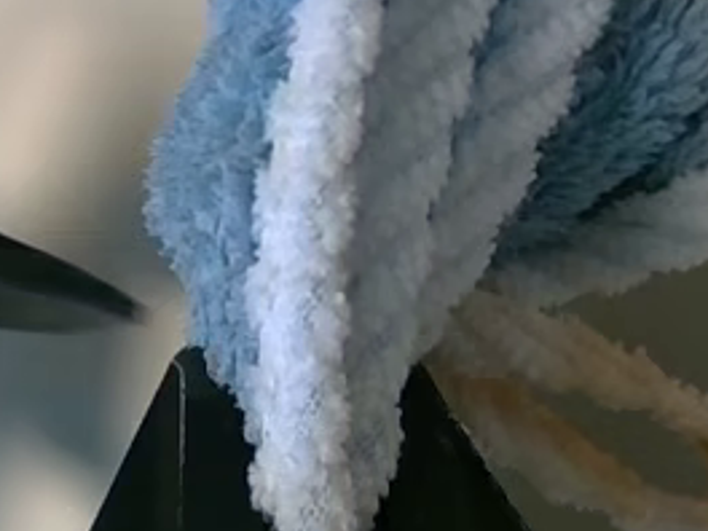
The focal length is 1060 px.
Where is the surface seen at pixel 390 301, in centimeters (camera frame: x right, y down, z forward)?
(0.3, 0.3, 9.5)

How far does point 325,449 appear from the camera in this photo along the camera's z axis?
0.284ft

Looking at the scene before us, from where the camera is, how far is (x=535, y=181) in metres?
0.113

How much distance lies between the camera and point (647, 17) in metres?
0.108

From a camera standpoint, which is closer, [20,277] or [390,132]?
[390,132]

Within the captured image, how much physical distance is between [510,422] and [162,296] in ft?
0.494

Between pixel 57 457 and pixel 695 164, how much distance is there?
21.7 cm

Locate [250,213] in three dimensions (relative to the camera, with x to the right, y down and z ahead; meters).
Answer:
(-0.010, -0.005, 0.097)

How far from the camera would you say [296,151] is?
9.1 centimetres

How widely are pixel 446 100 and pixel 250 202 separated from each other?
0.020 meters

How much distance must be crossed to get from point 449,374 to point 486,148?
0.095 feet

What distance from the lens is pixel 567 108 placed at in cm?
11.0

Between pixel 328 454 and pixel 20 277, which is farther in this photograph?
pixel 20 277

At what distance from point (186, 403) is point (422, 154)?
0.031 metres

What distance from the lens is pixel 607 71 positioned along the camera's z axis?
109mm

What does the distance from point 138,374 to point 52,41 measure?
0.342 ft

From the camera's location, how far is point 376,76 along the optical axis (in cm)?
9.5

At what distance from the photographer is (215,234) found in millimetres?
100

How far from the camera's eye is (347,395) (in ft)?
0.292

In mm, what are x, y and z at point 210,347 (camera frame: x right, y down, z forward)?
(-14, 8, 100)
